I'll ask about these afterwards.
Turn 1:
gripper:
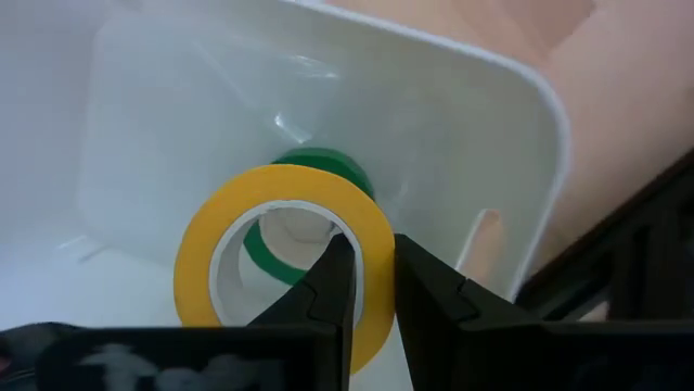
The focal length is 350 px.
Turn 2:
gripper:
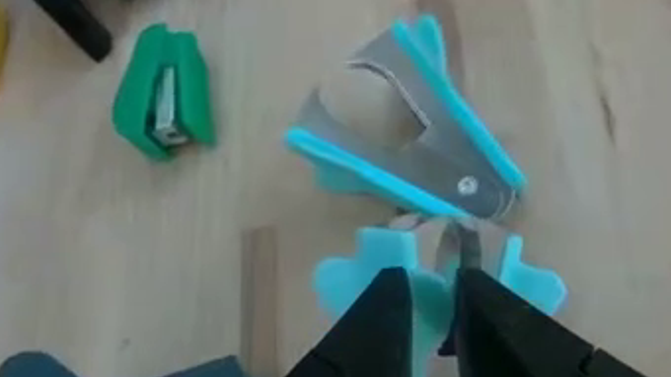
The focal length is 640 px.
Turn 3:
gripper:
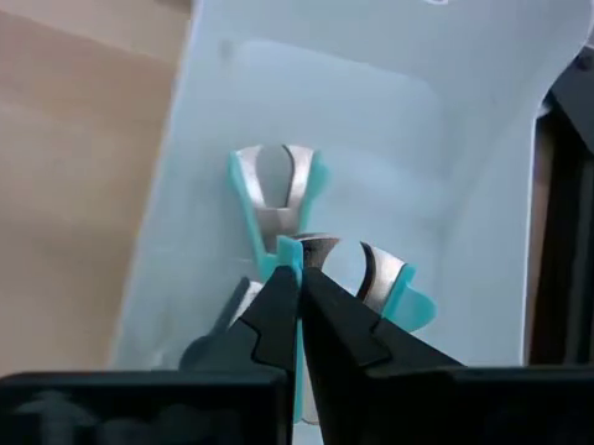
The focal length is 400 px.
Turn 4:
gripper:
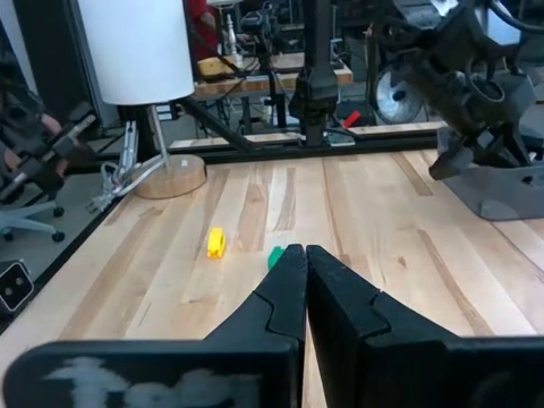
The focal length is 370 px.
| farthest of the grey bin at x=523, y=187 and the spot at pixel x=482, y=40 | The grey bin at x=523, y=187 |
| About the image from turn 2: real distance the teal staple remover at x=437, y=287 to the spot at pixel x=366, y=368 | 4 cm |
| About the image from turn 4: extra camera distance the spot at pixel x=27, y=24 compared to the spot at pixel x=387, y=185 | 275 cm |
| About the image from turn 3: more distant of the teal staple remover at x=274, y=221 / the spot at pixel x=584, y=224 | The spot at pixel x=584, y=224 |
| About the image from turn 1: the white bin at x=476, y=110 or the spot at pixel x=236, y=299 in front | The spot at pixel x=236, y=299 |
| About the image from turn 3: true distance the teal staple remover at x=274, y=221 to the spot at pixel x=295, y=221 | 1 cm |
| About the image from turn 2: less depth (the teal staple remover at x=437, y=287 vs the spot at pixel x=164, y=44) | The teal staple remover at x=437, y=287 |
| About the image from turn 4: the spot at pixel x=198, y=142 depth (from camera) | 89 cm |
